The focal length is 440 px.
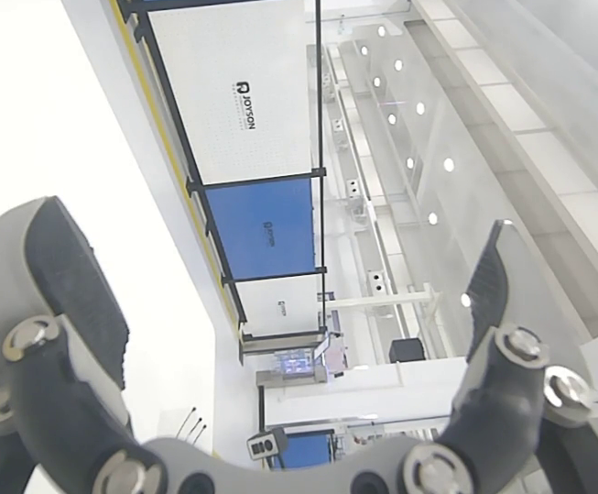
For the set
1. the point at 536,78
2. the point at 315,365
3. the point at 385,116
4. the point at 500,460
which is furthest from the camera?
the point at 385,116

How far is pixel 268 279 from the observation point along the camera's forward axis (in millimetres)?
3423

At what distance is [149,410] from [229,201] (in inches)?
84.36

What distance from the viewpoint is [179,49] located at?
76.43 inches

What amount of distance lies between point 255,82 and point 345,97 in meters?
4.362

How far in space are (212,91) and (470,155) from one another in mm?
3349

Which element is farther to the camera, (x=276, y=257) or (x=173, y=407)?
(x=276, y=257)

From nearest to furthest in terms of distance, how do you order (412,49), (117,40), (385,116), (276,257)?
(117,40), (276,257), (412,49), (385,116)

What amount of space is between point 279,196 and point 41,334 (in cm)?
262.6

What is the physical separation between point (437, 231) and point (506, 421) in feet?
18.281

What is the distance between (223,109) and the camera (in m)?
2.176

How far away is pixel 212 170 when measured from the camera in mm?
2482

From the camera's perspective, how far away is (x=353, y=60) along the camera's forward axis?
239.38 inches

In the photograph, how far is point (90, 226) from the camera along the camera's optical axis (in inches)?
17.76

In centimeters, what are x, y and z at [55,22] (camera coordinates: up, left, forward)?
(21.5, 23.5, 37.7)

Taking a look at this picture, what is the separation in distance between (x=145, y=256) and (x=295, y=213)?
2190 mm

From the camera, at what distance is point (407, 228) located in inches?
227.57

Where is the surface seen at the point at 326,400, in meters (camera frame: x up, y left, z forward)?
(-1.334, -0.235, 3.961)

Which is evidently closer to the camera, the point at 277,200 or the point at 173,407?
the point at 173,407

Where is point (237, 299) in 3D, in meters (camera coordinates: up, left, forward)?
(-0.428, 0.508, 3.621)

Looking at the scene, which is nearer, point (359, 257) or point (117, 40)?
point (117, 40)

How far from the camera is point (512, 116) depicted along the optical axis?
3689 mm

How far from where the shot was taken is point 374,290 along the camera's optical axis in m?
5.299
